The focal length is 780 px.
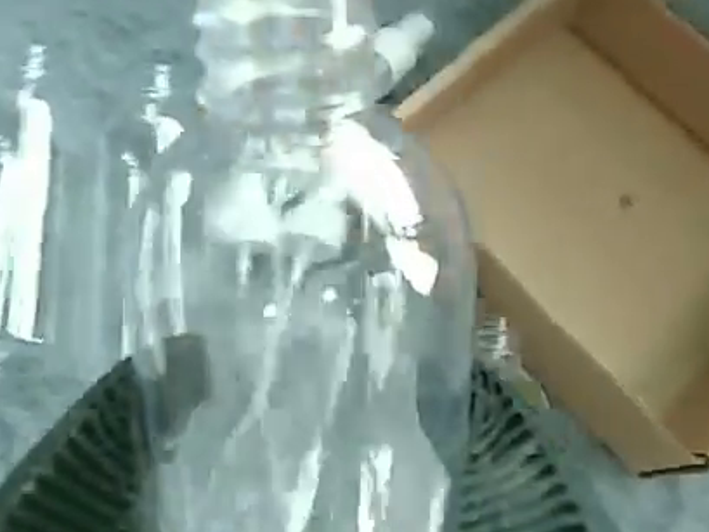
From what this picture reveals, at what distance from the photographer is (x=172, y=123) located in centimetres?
28.8

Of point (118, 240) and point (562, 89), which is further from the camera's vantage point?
point (562, 89)

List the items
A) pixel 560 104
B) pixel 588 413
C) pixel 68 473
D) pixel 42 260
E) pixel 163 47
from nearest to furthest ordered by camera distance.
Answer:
pixel 68 473 → pixel 42 260 → pixel 588 413 → pixel 163 47 → pixel 560 104

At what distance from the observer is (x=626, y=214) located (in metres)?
0.328

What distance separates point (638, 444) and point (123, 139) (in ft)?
0.682

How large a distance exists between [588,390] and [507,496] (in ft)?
0.611

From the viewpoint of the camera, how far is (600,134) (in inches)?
13.39

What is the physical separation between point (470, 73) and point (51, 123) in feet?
0.516

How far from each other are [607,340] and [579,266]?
0.031 metres

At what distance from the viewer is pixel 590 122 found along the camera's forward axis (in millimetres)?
341

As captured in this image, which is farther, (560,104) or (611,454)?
(560,104)

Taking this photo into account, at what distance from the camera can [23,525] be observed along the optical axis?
0.082 metres

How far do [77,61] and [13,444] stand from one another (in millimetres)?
139

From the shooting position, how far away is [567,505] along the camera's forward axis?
9.0cm

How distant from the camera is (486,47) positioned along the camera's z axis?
291mm

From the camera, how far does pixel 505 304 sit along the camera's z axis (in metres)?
0.270

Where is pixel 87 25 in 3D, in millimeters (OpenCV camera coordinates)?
(-103, -93, 294)

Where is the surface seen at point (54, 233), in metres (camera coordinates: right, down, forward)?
(-0.101, -0.011, 0.262)

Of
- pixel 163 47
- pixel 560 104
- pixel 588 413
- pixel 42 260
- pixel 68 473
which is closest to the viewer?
pixel 68 473

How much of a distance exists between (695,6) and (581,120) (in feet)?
0.365

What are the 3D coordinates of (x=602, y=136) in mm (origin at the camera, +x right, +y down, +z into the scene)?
(108, -57, 340)

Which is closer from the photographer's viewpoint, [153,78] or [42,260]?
[42,260]

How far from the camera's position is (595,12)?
34.7cm
